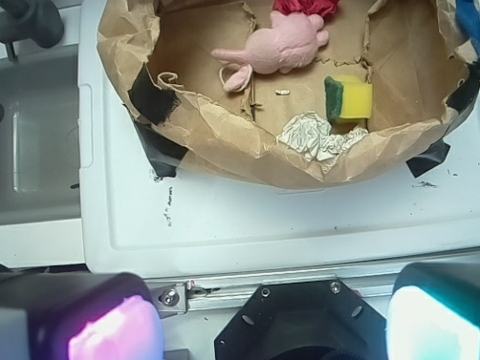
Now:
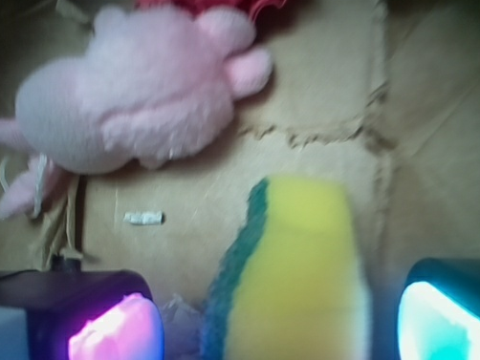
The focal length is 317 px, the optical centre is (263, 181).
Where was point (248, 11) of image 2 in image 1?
[320, 15]
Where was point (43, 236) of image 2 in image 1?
[247, 96]
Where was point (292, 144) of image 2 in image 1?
[336, 65]
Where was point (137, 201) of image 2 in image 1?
[277, 86]
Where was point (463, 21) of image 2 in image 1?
[395, 21]
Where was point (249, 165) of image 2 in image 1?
[320, 72]
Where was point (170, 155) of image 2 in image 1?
[299, 65]
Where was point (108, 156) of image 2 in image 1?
[278, 64]
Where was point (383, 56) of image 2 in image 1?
[368, 34]
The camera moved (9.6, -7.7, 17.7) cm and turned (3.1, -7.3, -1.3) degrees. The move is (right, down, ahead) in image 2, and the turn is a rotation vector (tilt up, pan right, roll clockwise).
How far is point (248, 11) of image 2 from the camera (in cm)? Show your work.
Same point in image 1: (320, 15)
Lens distortion: small
Without the rotation = (320, 15) rotated by (-3.1, 7.3, 1.3) degrees = (364, 33)
Parallax in x = 364 - 248 = 116 px
Pixels from centre = 364 - 263 = 101 px
Depth = (focal length × move right - pixels from centre × move ahead) / parallax = (317 × 9.6 - 101 × 17.7) / 116 = (3043.2 - 1787.7) / 116 = 1255.5 / 116 = 10.8 cm
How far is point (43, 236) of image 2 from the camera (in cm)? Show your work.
Same point in image 1: (247, 96)
Lens distortion: too large to triangulate
Estimated depth ≈ 10.1 cm
